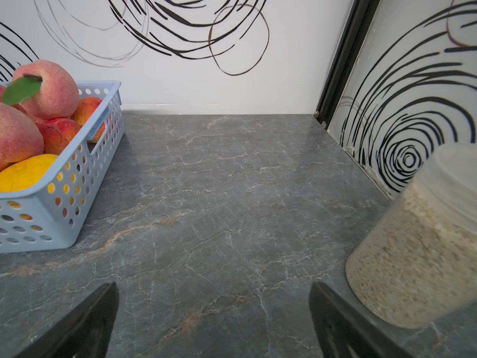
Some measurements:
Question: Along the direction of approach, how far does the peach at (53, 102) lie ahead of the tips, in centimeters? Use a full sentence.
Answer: The along-axis distance from the fingertips to the peach at (53, 102) works out to 20.0 cm.

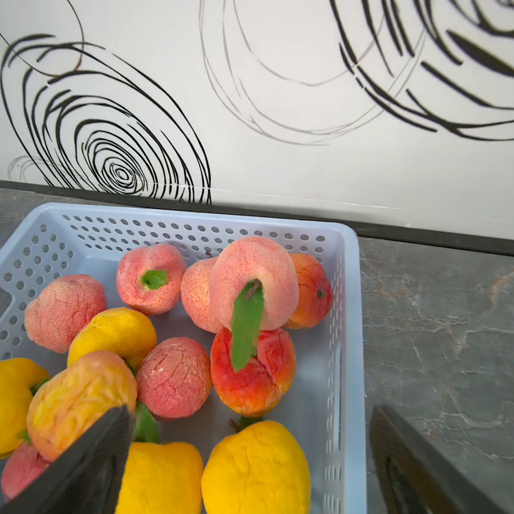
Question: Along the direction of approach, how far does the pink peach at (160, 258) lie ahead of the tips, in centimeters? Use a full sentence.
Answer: The along-axis distance from the fingertips to the pink peach at (160, 258) works out to 18.2 cm.

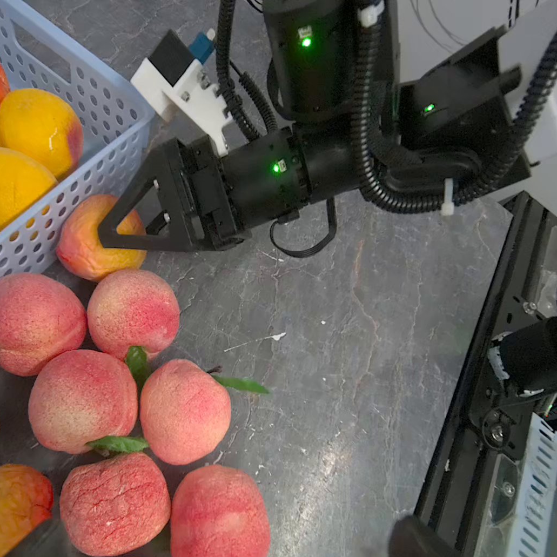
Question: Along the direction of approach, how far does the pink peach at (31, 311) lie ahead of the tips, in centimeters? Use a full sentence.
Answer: The along-axis distance from the fingertips to the pink peach at (31, 311) works out to 15.7 cm.

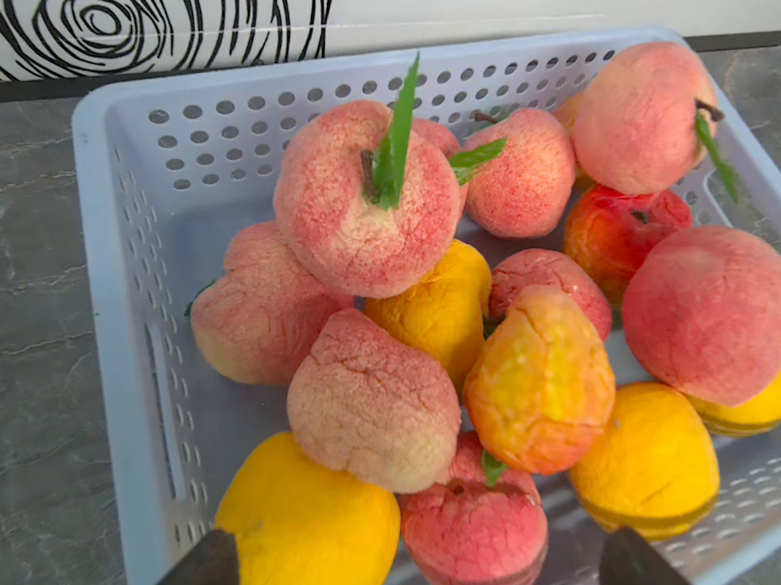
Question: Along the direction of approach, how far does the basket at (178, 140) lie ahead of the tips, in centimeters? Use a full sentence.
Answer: The along-axis distance from the fingertips to the basket at (178, 140) works out to 17.9 cm.

